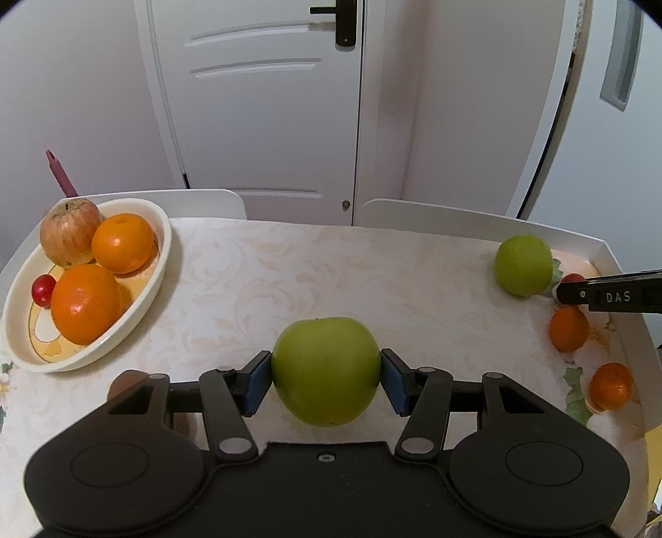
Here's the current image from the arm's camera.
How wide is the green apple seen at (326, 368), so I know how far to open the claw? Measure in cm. About 4.8cm, judging by the image.
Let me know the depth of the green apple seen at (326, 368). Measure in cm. It's about 12.1cm away.
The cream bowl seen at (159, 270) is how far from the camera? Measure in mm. Its depth is about 203mm.
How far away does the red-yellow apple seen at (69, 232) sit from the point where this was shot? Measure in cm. Roughly 20.1cm.
